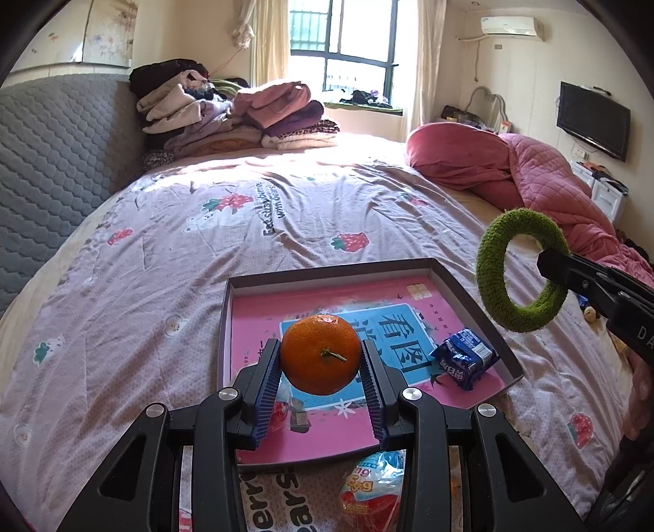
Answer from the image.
the orange aperture needed (cm) = 3.6
measured depth of the orange (cm) = 10.3
sensor-to-blue snack packet located at (464,355) distance (cm) = 22.3
the pink printed bed cover located at (123,337) depth from viewpoint (cm) = 23.8
